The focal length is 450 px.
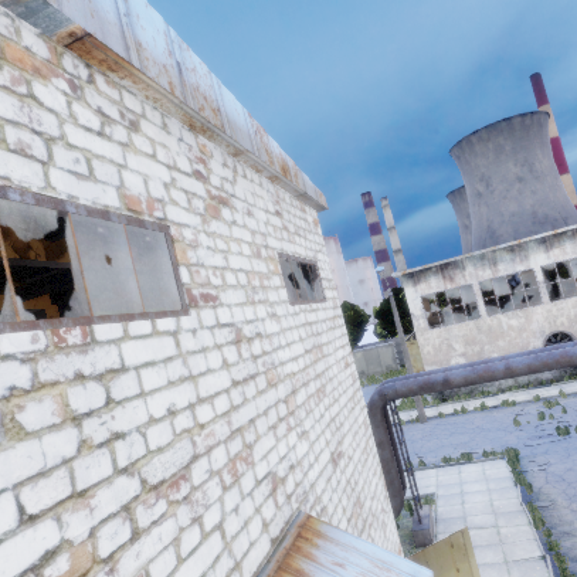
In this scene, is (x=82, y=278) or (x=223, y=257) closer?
(x=223, y=257)

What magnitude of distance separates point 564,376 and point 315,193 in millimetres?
27162

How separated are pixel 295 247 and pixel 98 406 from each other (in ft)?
22.2

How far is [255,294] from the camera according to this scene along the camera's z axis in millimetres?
7042

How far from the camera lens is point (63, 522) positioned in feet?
9.66

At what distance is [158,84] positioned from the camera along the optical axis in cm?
524

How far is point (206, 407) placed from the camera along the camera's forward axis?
16.0 ft

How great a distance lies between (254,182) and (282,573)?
6.20 meters

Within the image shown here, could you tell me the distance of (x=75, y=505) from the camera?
10.1 ft

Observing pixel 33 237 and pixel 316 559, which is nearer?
pixel 316 559

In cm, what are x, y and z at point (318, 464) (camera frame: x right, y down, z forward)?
(51, 302, 763)

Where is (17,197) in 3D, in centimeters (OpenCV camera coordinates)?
(-197, -65, 339)

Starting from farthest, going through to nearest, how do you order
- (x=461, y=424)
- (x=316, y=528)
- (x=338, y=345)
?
(x=461, y=424), (x=338, y=345), (x=316, y=528)

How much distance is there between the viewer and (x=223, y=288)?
6.04 meters

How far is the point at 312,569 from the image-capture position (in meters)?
5.26

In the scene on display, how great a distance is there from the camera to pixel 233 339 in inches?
233

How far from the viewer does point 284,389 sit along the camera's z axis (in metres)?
7.09

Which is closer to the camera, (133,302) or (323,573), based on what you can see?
(323,573)

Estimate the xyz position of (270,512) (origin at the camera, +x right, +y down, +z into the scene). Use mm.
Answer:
(-228, 2816, 5582)

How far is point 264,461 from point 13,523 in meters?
3.53

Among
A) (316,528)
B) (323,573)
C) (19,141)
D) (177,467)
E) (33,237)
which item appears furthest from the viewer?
(33,237)

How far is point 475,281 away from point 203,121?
1166 inches

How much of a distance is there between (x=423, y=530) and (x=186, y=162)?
1393 cm
